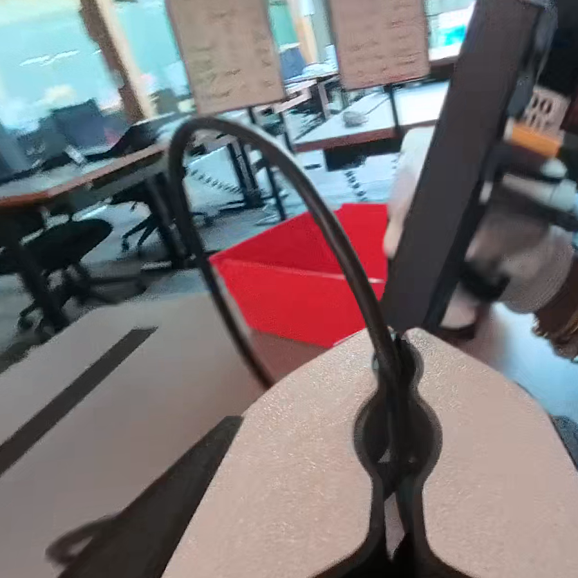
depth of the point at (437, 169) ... 0.190 m
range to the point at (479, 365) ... 0.101 m
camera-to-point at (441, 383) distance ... 0.098 m
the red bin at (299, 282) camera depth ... 0.560 m
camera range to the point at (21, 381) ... 0.765 m
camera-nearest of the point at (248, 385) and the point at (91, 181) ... the point at (248, 385)
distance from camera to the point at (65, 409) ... 0.651 m
